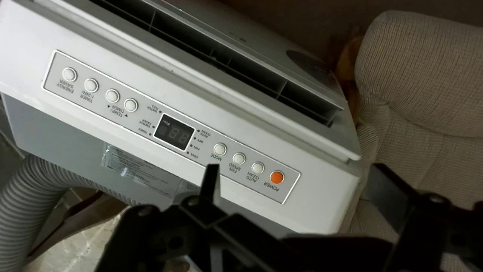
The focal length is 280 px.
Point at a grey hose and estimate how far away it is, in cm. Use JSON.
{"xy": [23, 215], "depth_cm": 69.6}
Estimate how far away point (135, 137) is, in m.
0.326
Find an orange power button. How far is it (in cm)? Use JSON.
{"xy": [276, 178], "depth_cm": 33.7}
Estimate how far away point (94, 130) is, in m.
0.324
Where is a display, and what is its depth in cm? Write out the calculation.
Pixel: (175, 132)
Endpoints: (158, 124), (189, 140)
Apparent span = √((189 − 158)² + (140 − 124)²) = 35 px
True span ≈ 4.0 cm
Distance from the camera = focal length × true span ÷ apparent span = 280 × 4.0 ÷ 35 = 32.0 cm
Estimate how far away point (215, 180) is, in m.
0.136
